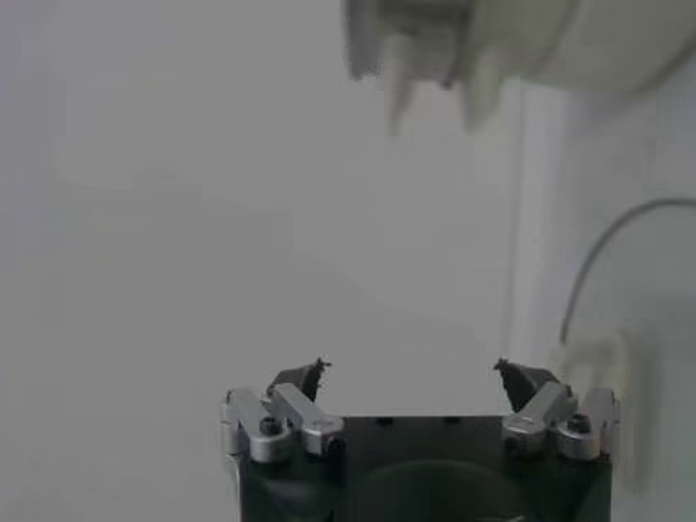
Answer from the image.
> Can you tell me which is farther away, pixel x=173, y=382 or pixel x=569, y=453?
pixel x=173, y=382
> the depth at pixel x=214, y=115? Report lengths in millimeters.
598 millimetres
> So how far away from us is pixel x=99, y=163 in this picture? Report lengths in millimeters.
595 millimetres
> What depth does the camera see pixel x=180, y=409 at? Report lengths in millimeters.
600 millimetres
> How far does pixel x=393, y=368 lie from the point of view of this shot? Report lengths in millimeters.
600 millimetres
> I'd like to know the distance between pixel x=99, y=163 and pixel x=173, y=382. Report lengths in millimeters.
283 millimetres
